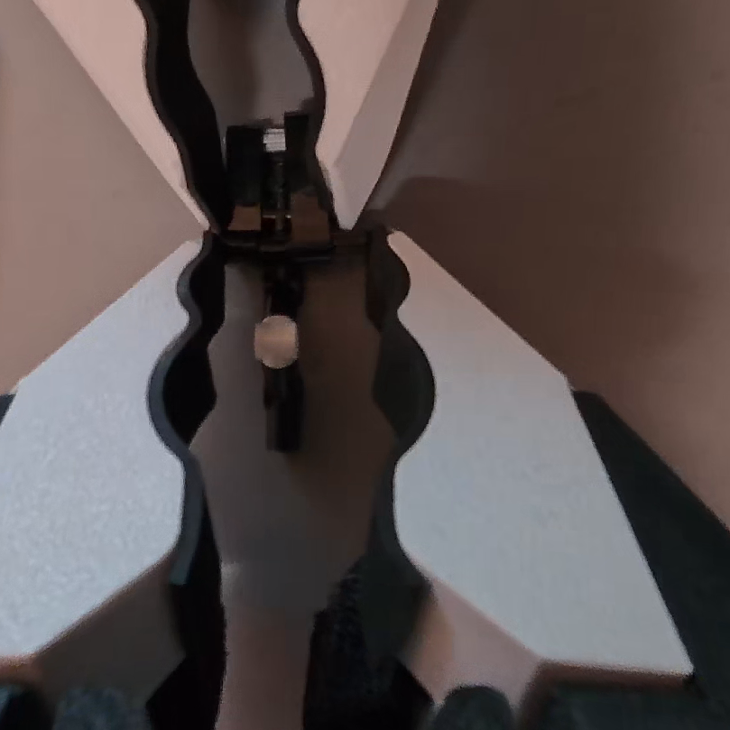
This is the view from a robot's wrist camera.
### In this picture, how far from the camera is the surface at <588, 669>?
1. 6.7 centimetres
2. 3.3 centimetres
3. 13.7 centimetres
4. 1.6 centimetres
1. 6.7 centimetres

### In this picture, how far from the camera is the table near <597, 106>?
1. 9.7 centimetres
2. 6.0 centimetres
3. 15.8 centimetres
3. 15.8 centimetres

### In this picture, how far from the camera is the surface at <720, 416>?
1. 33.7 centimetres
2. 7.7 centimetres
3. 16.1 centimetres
3. 16.1 centimetres

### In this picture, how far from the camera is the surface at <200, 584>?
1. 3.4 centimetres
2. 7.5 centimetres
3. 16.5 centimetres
2. 7.5 centimetres

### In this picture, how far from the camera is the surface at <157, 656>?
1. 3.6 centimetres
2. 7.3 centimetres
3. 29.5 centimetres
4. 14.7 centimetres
2. 7.3 centimetres

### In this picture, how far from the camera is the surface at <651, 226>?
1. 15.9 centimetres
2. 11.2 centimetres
1. 15.9 centimetres

